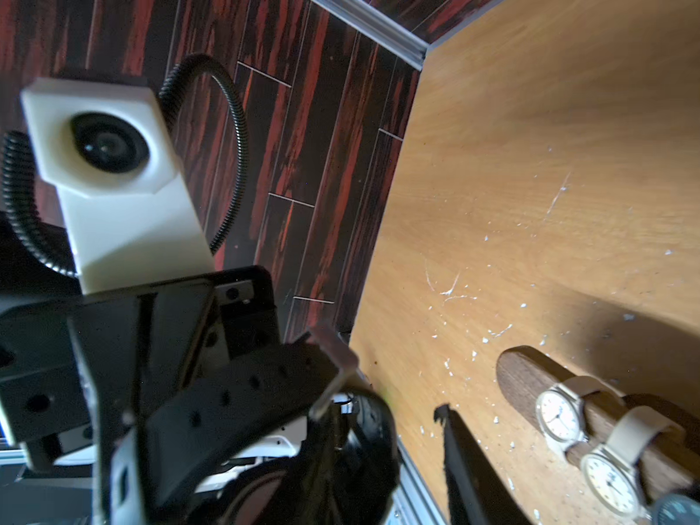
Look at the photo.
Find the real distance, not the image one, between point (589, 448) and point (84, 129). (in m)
0.288 meters

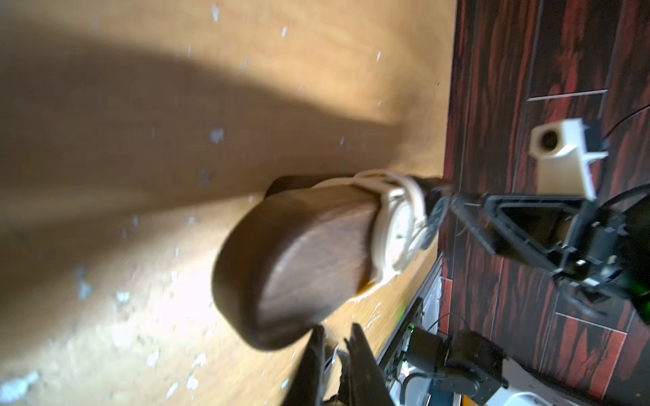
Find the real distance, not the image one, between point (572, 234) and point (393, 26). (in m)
0.269 meters

